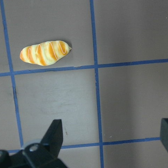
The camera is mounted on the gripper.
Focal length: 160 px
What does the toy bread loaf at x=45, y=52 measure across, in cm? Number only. 5.9
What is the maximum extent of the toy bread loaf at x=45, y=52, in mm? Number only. 136
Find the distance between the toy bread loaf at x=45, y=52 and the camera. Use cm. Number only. 42.0
